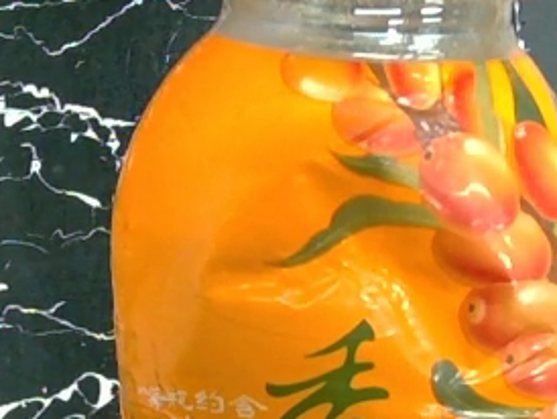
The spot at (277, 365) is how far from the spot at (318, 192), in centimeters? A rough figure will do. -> Just about 2 cm.
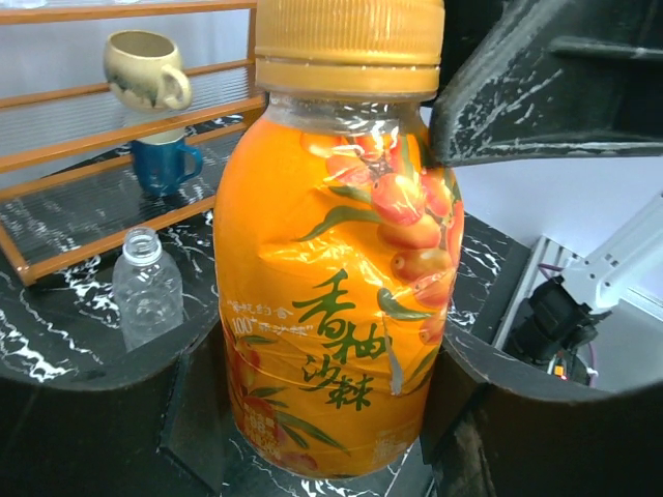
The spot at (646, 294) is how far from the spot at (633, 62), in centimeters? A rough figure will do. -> Just about 88 cm.
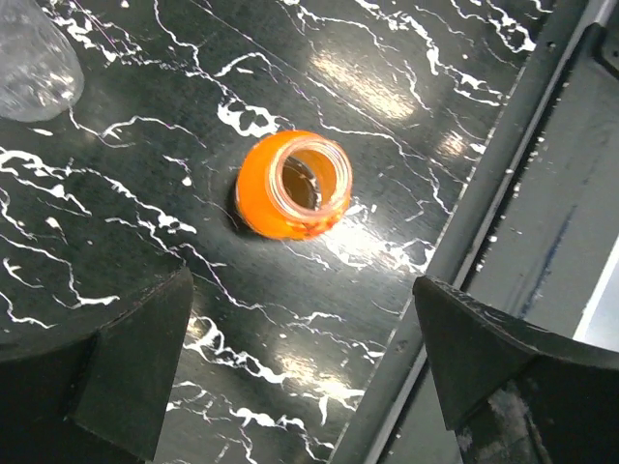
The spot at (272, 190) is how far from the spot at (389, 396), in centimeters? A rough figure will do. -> Just about 22 cm.
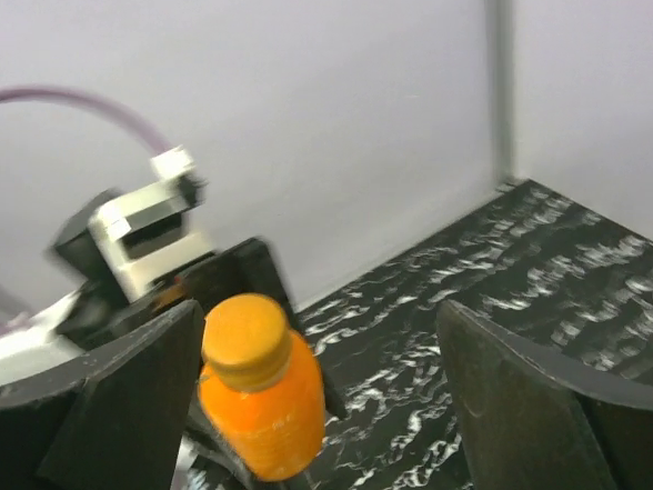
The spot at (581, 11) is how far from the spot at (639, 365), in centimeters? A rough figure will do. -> Just about 53 cm.
